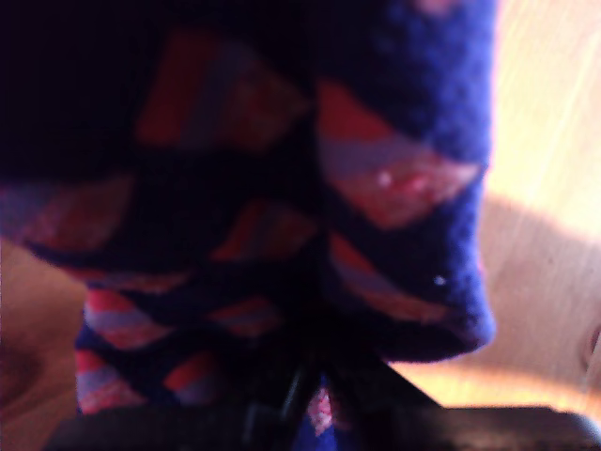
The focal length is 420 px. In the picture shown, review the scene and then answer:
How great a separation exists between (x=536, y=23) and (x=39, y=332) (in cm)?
20.2

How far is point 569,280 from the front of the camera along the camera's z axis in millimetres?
156

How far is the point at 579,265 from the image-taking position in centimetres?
15.7

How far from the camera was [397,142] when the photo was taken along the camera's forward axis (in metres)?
0.062

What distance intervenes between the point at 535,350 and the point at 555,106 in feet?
0.302

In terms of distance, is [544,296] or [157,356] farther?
[544,296]

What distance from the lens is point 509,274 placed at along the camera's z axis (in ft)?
0.496

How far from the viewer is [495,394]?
145mm

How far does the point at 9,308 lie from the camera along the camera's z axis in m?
0.119

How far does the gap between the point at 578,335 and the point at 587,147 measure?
0.072 m

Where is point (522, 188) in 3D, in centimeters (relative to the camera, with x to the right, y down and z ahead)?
(7.7, -1.7, 15.6)

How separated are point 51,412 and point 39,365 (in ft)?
0.043

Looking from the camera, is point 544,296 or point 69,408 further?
point 544,296

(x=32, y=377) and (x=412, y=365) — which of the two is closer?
(x=32, y=377)

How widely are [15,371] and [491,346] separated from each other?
0.146 metres

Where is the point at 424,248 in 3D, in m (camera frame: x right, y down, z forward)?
(0.020, 0.003, 0.075)

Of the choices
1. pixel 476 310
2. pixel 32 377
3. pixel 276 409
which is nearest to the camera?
pixel 276 409

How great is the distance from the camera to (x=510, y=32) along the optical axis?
0.163m

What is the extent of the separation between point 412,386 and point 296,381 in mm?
24

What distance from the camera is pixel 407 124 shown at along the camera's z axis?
61 mm

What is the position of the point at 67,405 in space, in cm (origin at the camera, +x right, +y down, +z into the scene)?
(-6.8, 4.8, 11.9)

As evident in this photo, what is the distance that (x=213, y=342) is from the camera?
0.343 feet

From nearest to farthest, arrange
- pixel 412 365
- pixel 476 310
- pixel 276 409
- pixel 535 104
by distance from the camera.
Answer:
1. pixel 276 409
2. pixel 476 310
3. pixel 412 365
4. pixel 535 104
